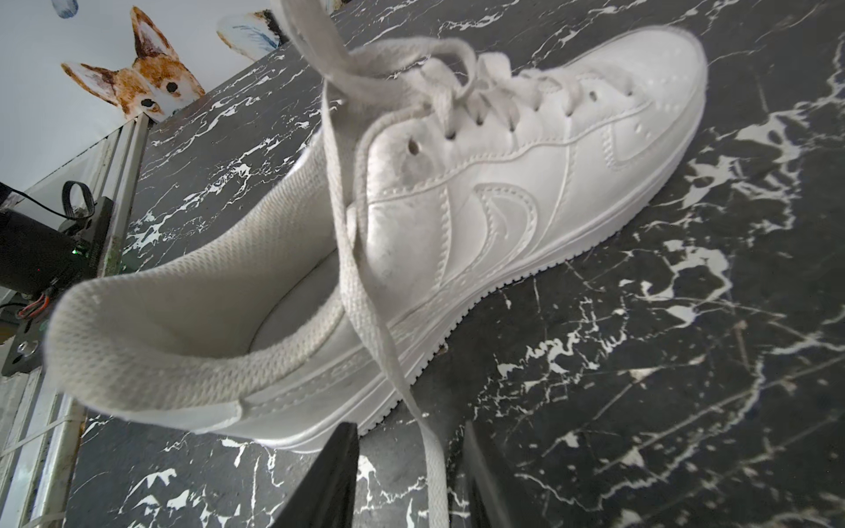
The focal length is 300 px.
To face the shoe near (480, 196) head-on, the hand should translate 0.9 inches to the right and 2.5 inches up.
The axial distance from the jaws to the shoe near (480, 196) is 1.4 inches.
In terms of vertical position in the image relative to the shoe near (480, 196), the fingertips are further down.
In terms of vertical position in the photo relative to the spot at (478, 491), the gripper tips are further up.
